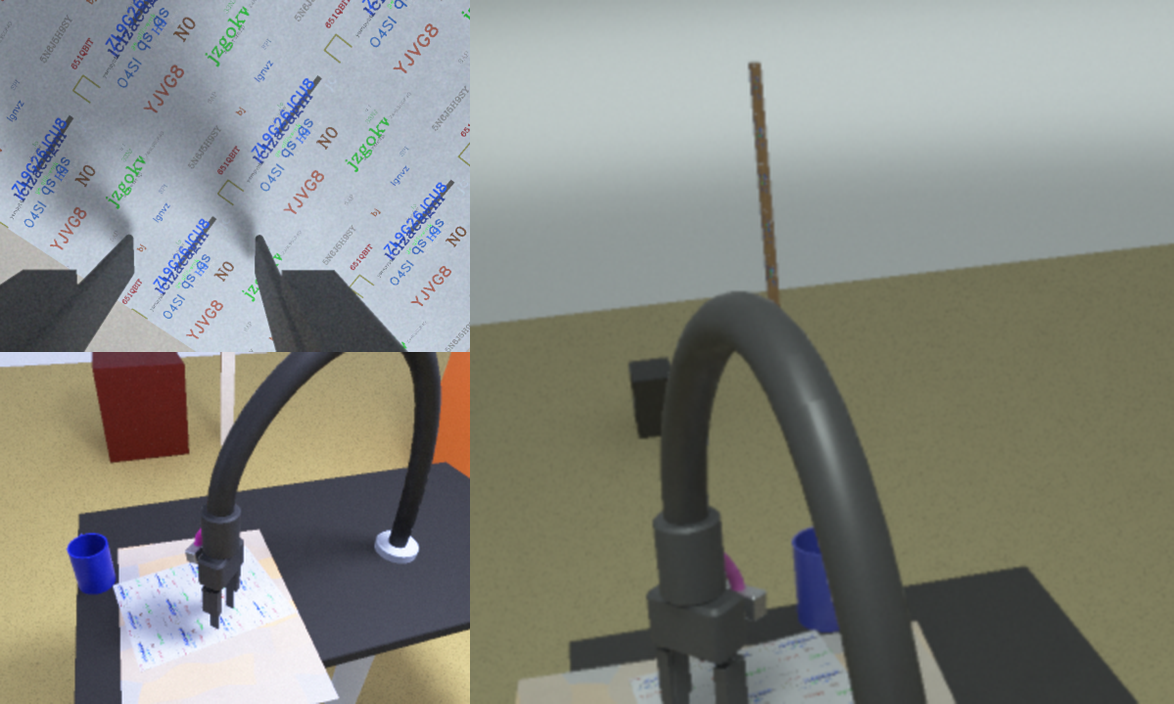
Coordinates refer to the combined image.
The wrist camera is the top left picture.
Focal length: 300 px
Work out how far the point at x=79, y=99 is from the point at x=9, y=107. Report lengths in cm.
2.9 cm
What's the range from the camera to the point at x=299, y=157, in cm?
Roughly 12.9 cm.
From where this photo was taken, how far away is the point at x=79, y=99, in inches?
Roughly 4.7 in.
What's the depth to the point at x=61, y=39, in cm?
Approximately 11.7 cm.
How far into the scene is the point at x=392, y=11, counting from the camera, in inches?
The point at x=392, y=11 sits about 4.8 in away.
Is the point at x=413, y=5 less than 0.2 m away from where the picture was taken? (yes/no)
yes
